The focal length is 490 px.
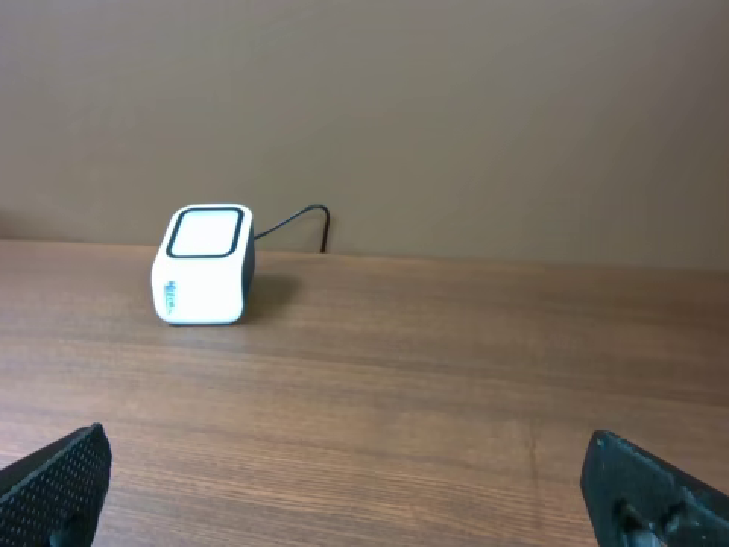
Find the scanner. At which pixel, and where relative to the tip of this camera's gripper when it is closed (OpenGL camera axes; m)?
(202, 265), offset (-0.154, 0.043, -0.380)

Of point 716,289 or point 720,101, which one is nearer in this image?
point 720,101

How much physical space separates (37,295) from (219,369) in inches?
11.12

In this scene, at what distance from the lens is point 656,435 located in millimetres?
356

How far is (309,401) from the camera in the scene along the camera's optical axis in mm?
387

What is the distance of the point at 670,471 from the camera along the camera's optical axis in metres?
0.075

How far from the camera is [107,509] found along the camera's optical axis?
296 millimetres

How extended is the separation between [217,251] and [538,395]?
1.055ft

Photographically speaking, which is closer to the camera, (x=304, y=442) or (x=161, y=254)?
(x=304, y=442)

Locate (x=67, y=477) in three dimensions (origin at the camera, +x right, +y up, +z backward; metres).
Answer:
(-0.049, -0.034, -0.079)

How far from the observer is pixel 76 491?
0.267 ft

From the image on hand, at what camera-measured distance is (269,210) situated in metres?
0.634

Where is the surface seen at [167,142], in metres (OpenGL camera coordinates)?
(-0.247, 0.165, -0.607)

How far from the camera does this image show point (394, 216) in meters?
0.616

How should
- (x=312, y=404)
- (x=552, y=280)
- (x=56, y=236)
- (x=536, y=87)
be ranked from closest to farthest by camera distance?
(x=312, y=404) < (x=536, y=87) < (x=552, y=280) < (x=56, y=236)

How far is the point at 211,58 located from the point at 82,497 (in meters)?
0.565

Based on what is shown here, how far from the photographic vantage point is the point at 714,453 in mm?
342

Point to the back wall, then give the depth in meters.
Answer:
(473, 122), 0.552 meters
